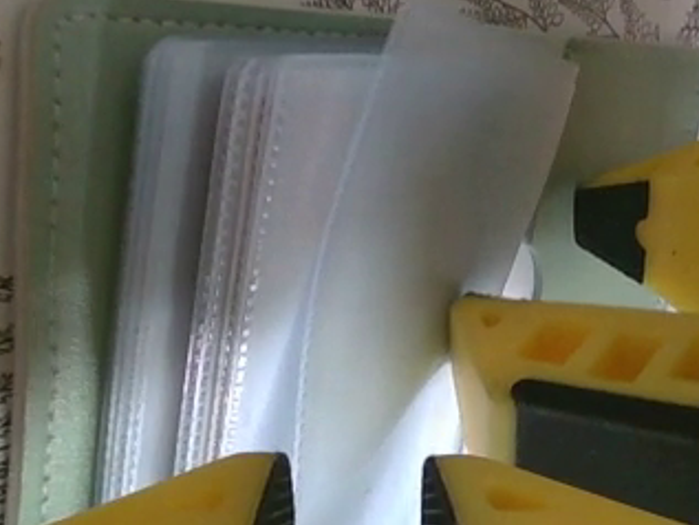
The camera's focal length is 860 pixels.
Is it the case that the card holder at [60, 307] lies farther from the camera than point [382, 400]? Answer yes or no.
no
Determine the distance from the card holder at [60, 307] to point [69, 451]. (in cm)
~2.1 cm
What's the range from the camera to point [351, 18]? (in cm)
~12.5 cm
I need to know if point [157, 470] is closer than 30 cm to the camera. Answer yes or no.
yes
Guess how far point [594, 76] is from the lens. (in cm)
~17.1 cm
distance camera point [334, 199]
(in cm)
~12.8 cm
